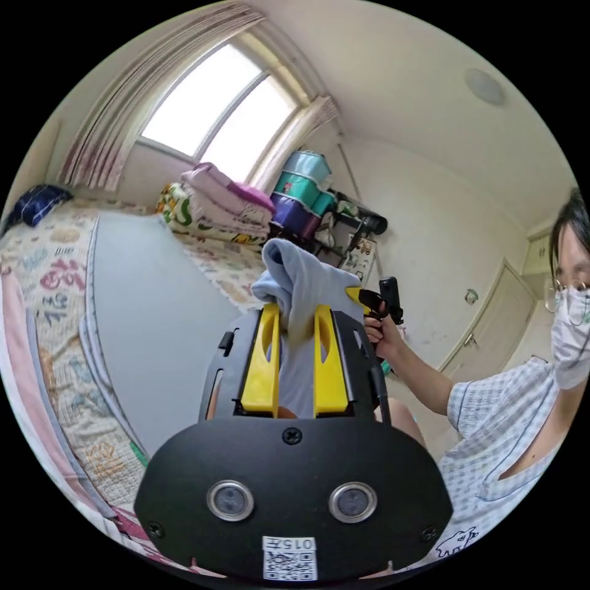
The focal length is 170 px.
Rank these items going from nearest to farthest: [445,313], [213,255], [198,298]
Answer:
[198,298] → [213,255] → [445,313]

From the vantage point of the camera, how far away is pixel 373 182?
2.269 m

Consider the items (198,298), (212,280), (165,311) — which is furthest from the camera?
(212,280)

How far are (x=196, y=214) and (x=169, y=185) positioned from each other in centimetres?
60.2

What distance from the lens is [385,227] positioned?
2.158 meters

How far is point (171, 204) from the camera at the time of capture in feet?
3.475

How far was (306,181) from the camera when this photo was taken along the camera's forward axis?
1.899 meters

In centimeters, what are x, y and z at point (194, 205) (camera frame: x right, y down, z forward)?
(-73.8, -69.2, 101.6)

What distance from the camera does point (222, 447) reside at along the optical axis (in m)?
0.041

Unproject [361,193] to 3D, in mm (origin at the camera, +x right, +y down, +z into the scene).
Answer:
(1079, -1752, 2398)

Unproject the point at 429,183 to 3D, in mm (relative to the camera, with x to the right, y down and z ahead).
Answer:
(2093, -1841, 1832)

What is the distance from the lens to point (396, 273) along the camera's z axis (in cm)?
225.1

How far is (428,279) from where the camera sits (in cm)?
204.4

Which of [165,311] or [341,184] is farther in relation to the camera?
[341,184]

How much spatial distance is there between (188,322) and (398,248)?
2.688 m

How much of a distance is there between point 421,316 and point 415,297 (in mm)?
294

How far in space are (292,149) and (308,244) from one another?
4.733 ft

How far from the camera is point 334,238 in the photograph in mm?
2336

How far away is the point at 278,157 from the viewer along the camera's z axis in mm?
1837

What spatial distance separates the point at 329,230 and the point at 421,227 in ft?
4.637

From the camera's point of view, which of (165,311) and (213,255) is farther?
(213,255)

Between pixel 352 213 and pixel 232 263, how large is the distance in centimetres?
182.4
